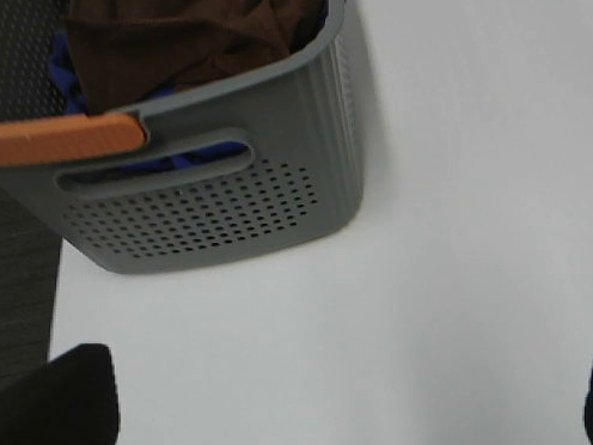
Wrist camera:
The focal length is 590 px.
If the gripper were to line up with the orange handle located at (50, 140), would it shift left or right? left
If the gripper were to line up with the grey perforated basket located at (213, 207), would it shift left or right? left
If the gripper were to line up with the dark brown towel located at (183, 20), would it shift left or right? left
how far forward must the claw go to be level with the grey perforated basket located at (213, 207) 27.9 cm
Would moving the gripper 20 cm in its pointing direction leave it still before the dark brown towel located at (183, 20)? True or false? true
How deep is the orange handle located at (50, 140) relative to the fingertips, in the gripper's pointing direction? 21.1 cm
